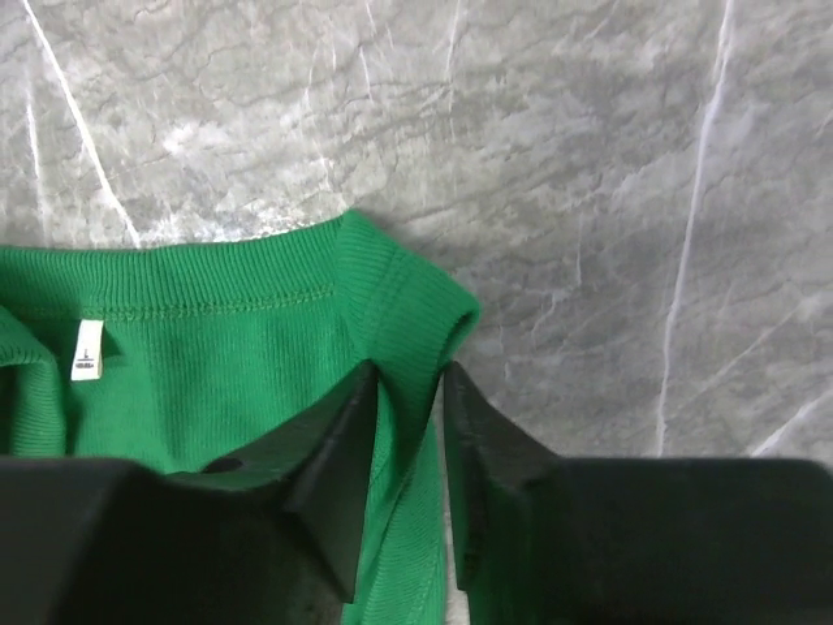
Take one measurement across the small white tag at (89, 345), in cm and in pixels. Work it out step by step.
Real size ≈ 1.9 cm
Endpoints: (85, 379), (93, 320)
Apparent size = √((93 − 85)² + (379 − 320)²) = 60 px
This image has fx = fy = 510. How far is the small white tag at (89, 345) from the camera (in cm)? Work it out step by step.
Distance = focal length × real size ÷ apparent size = 510 × 1.9 ÷ 60 = 16.1 cm
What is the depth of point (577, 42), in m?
0.145
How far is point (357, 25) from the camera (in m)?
0.146
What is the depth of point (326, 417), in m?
0.100
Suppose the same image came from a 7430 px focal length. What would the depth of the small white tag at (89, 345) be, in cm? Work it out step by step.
Distance = focal length × real size ÷ apparent size = 7430 × 1.9 ÷ 60 = 235.3 cm
